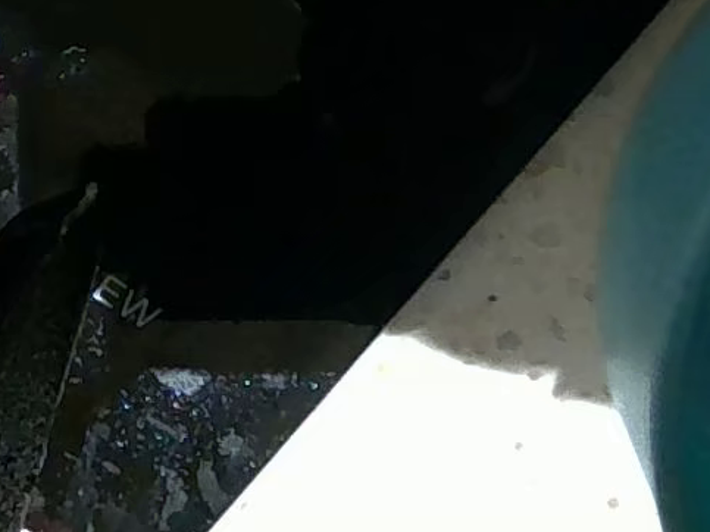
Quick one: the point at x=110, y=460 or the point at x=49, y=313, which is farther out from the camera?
point at x=110, y=460
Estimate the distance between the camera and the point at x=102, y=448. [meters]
0.145
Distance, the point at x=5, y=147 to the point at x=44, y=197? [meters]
0.008
